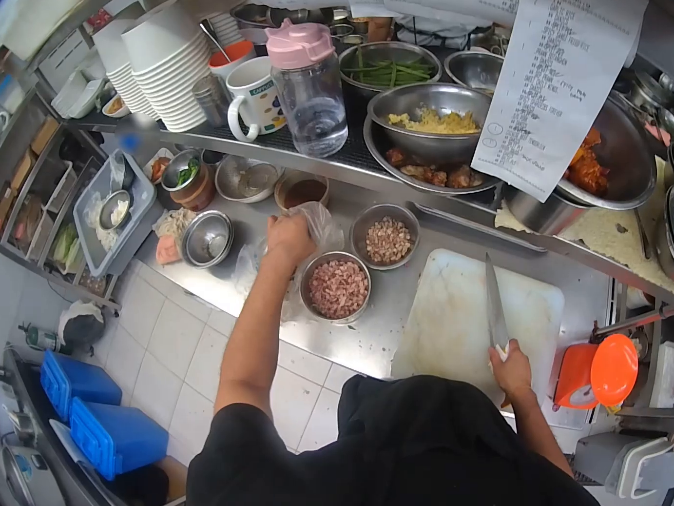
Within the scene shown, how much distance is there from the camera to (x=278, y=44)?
0.25 m

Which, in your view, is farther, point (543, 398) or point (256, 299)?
point (543, 398)

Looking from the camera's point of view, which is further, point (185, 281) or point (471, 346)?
point (185, 281)

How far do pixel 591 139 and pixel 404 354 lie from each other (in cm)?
57.7

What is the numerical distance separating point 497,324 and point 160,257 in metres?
0.99

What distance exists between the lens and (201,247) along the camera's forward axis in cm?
82.2

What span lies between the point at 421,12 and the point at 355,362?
26.75 inches

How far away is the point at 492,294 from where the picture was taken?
63.5cm

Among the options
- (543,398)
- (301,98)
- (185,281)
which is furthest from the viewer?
(185,281)

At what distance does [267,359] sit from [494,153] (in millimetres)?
431

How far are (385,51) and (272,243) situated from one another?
15.78 inches

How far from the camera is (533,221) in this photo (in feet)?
1.00

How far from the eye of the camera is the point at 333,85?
0.31m

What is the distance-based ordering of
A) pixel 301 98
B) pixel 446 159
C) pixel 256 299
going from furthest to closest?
pixel 256 299, pixel 301 98, pixel 446 159

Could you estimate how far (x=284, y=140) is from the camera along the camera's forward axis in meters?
0.42

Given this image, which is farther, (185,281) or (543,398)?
(185,281)

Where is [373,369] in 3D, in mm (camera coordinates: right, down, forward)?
(82, 273, 666)

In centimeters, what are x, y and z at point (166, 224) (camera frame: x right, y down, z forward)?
(-56.9, -9.4, 87.5)

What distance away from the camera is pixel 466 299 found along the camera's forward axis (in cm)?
66.3

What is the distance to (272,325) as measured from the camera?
19.04 inches

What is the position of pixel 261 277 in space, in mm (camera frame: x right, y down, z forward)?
(-134, 41, 514)

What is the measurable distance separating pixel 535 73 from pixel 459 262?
59.9 centimetres

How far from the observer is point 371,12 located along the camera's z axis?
0.17 metres
